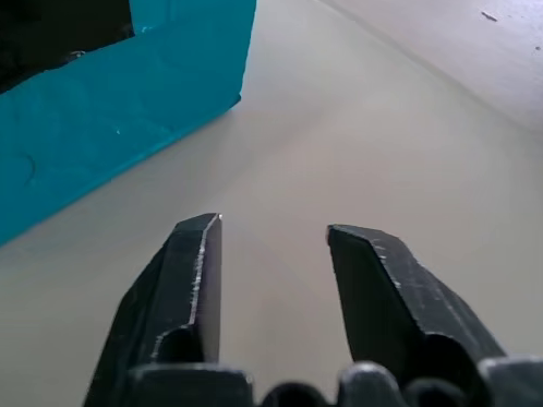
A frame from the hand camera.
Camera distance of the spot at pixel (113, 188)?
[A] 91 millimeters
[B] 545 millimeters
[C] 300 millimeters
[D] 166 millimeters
D
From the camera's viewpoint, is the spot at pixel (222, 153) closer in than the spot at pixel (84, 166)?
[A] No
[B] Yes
A
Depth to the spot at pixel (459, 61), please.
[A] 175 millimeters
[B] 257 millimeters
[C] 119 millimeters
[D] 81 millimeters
B
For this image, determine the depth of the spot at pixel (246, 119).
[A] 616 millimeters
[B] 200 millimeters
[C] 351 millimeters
B
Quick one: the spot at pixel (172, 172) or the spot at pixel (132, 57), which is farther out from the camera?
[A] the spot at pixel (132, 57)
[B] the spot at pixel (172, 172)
B
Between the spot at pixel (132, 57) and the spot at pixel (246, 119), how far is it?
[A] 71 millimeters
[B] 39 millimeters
A
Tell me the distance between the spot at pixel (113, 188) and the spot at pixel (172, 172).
24 millimeters.
